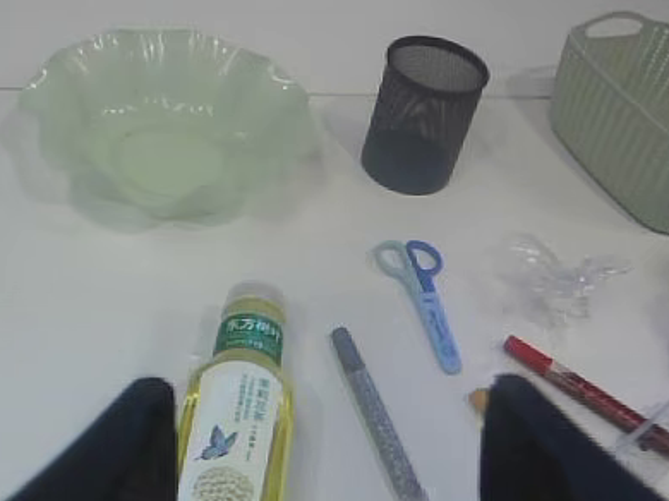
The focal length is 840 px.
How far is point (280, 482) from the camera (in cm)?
43.2
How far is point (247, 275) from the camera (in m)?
0.595
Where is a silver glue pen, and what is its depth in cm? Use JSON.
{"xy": [378, 417], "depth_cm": 51.4}
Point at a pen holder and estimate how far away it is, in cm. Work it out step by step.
Position in the image: (424, 138)
Opposite edges: (395, 191), (446, 40)
Size in pixels = sqrt((446 - 395)**2 + (191 - 40)**2) = 159 px
True size ~ 13.0 cm
Depth = focal length * true size / size in pixels = 840 * 13.0 / 159 = 68.7 cm
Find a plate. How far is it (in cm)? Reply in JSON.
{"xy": [170, 138], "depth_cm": 68.9}
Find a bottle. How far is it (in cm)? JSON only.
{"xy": [223, 488], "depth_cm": 40.4}
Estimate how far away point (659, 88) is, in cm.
82.4
